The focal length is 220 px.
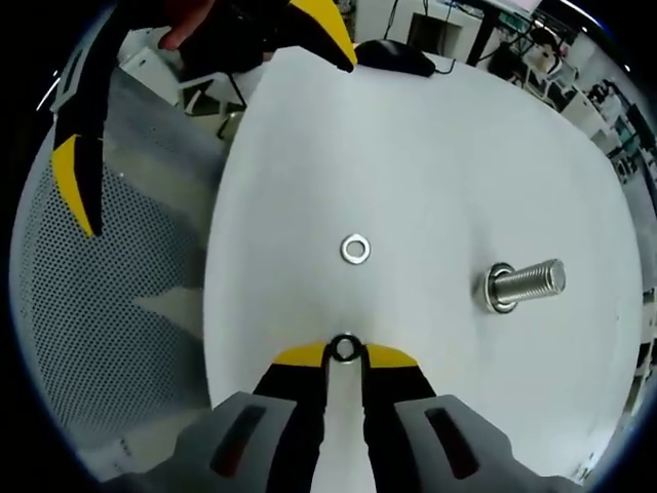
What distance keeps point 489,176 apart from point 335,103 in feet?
0.54

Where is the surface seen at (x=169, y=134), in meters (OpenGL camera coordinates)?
(-0.136, 0.096, -0.119)

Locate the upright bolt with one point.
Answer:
(524, 282)

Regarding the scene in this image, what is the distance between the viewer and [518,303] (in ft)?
0.41

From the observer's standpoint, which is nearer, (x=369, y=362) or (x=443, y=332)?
(x=369, y=362)

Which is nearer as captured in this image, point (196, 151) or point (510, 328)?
point (510, 328)

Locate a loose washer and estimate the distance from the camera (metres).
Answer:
(356, 250), 0.140 metres

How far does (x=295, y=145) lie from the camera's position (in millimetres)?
165

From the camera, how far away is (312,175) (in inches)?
6.15

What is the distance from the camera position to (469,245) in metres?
0.14

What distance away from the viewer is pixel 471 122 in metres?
0.18

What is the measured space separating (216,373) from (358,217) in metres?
0.15

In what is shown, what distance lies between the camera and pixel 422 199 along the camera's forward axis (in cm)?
15.0

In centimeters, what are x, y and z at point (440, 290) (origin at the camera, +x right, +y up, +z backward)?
(7.0, -2.6, -13.2)

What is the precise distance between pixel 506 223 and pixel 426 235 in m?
0.09

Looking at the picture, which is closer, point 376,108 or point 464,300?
point 464,300

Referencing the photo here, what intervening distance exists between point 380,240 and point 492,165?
14.6 cm

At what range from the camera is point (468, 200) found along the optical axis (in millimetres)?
150

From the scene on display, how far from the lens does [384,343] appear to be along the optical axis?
0.407 ft
